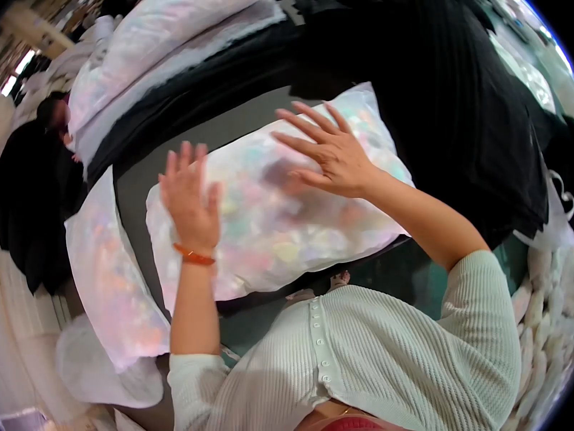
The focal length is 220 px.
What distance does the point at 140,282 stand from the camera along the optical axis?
1.677 ft

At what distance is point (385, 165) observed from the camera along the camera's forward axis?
0.364 meters

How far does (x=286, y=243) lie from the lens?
0.362 meters

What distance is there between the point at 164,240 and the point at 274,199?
9.83 inches

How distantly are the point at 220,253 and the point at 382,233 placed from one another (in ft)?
1.006

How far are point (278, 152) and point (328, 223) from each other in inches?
5.65

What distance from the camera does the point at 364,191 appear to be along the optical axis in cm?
28.4

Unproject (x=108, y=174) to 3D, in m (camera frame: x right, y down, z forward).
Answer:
(-0.609, -0.151, 0.567)

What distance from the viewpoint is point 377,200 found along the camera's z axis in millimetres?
283

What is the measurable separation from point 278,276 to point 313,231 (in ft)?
0.332

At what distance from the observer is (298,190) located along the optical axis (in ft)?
1.148

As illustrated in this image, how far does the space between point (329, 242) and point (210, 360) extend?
10.74 inches

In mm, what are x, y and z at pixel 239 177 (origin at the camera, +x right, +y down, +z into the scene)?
(-82, -66, 374)

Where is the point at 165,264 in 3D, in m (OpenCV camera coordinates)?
(-0.253, 0.100, 0.403)

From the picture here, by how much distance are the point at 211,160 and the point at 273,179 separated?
0.138 meters

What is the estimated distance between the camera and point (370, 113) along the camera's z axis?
1.357ft

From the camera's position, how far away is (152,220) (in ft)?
1.413

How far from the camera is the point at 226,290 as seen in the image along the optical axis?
41.3 cm
